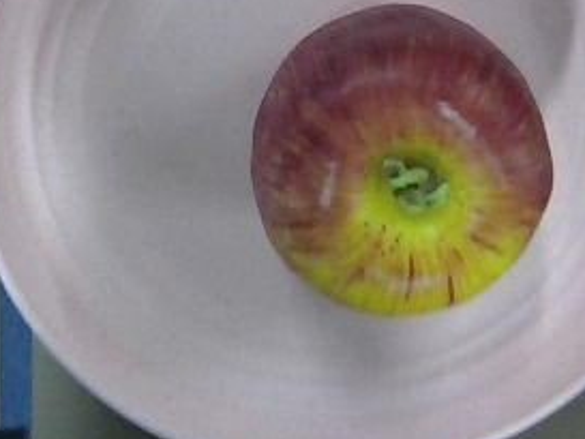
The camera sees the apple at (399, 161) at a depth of 219 millimetres.
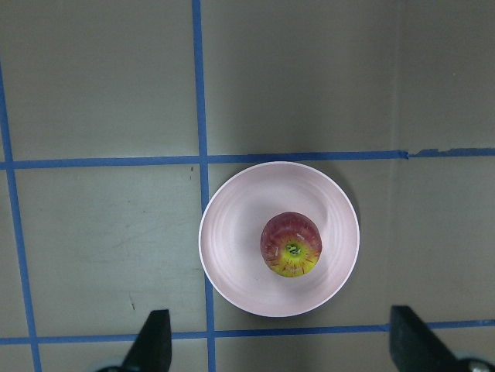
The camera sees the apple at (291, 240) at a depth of 399 millimetres.
